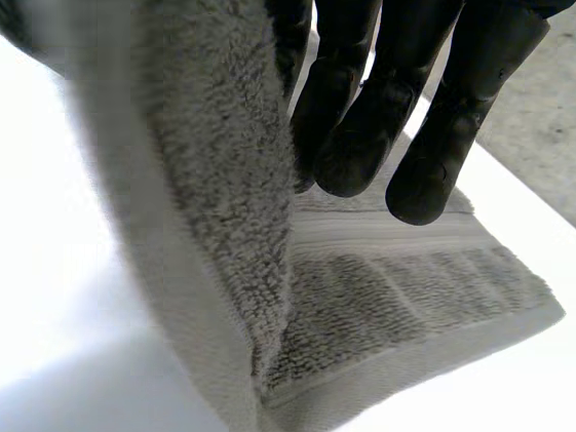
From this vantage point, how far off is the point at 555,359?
About 11.7 in.

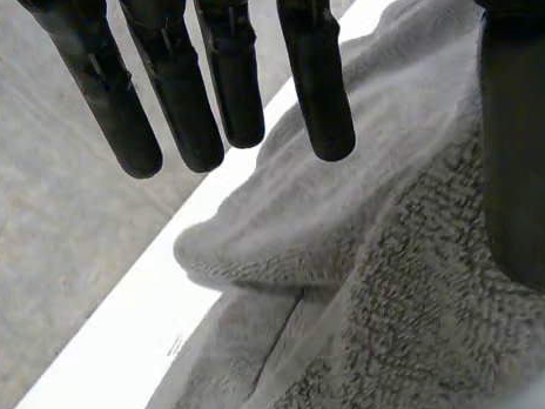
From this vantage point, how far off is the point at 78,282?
About 22.9 in.

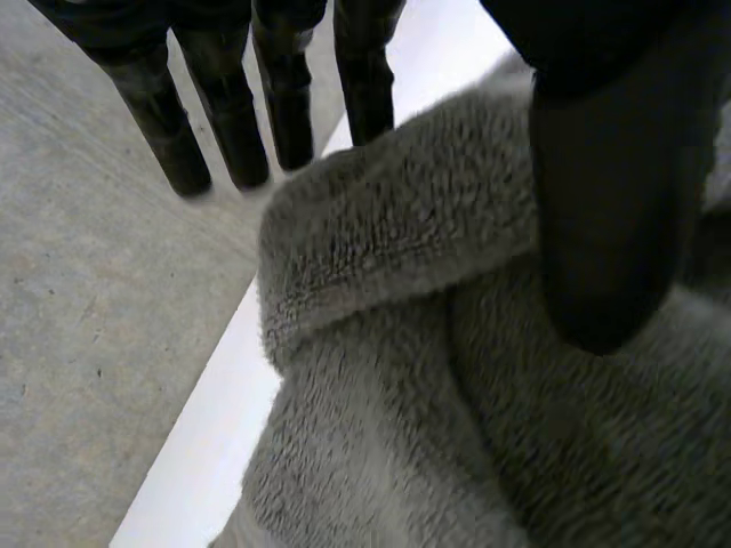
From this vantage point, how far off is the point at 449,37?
About 21.4 in.

